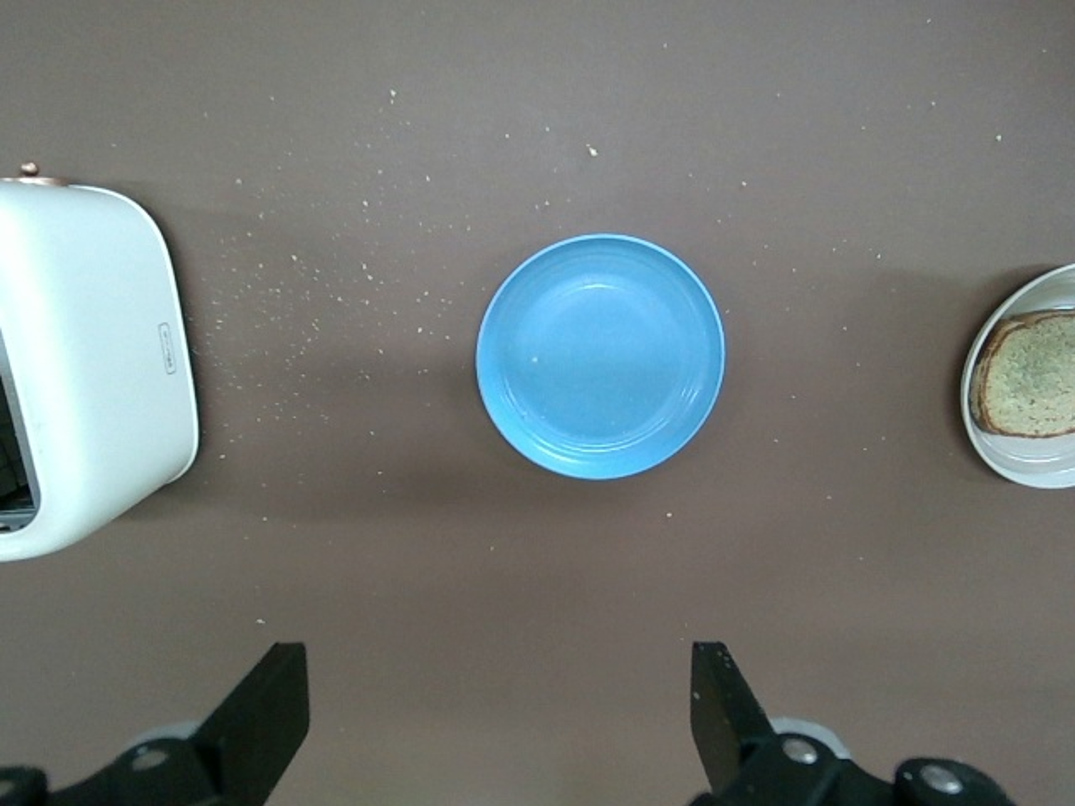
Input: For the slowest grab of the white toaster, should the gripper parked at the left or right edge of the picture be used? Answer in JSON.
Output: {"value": "right"}
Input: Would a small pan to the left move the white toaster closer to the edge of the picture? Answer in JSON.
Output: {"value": "no"}
